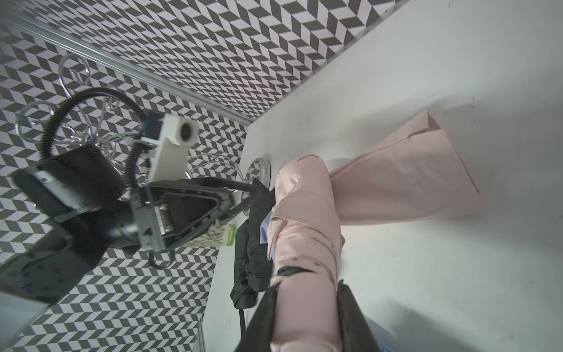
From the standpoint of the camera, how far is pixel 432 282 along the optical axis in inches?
5.70

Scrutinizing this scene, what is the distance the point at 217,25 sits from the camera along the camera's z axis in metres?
0.38

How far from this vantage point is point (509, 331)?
0.359 ft

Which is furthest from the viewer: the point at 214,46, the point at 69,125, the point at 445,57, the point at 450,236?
the point at 69,125

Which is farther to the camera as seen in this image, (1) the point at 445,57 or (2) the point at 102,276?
(2) the point at 102,276

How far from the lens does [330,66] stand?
338 millimetres

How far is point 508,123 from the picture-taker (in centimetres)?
13.2

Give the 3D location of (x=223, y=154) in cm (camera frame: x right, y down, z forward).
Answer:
(-26.2, -10.1, 75.8)

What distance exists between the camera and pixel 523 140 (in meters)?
0.12

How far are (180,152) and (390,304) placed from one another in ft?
0.87

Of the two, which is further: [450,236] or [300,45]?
[300,45]

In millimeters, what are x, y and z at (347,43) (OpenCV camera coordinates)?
(95, -221, 334)

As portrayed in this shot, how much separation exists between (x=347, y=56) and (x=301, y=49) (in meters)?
0.12

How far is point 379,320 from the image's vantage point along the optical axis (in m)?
0.17

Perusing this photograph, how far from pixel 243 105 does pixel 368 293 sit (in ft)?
2.10

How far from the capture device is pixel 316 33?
0.34 meters

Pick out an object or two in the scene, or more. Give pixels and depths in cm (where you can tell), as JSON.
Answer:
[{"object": "pink sleeve", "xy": [411, 177], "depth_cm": 15.1}, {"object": "pink umbrella", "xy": [304, 213]}]

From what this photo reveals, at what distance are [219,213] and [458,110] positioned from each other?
0.769 ft
